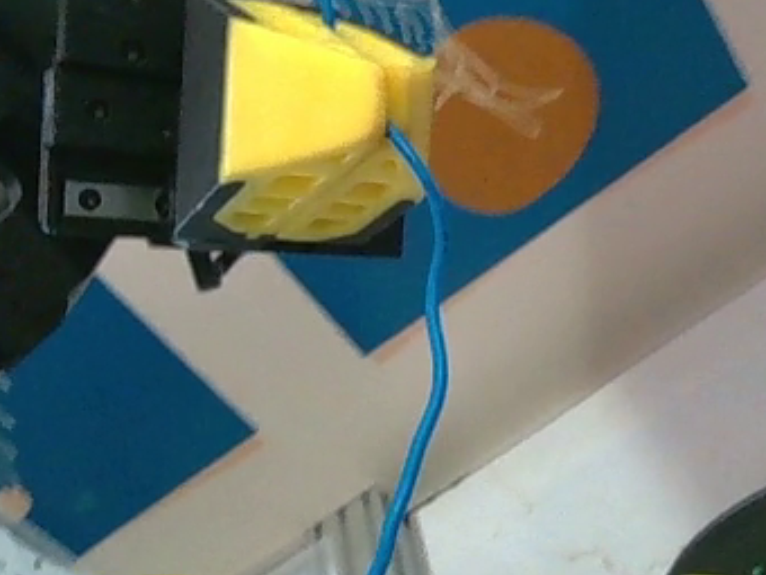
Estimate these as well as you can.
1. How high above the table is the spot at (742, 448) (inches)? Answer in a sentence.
Relative to the table, the height of the spot at (742, 448) is 0.0 in.
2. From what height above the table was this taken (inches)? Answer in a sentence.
The camera is 19.7 in above the table.
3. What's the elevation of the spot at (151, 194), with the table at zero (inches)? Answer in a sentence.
Relative to the table, the height of the spot at (151, 194) is 17.9 in.
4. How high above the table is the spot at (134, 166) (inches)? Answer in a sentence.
Measured up from the table, the spot at (134, 166) is at 18.2 in.
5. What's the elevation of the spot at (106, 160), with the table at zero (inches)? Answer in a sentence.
Relative to the table, the height of the spot at (106, 160) is 18.4 in.
